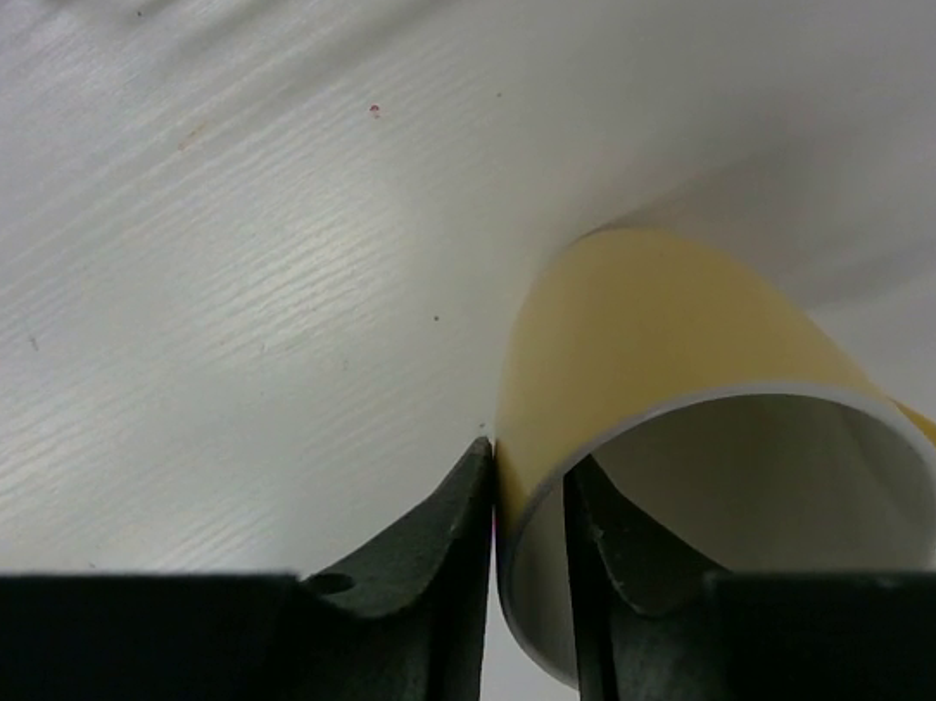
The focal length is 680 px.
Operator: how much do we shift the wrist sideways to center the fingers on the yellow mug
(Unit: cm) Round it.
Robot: right by 2
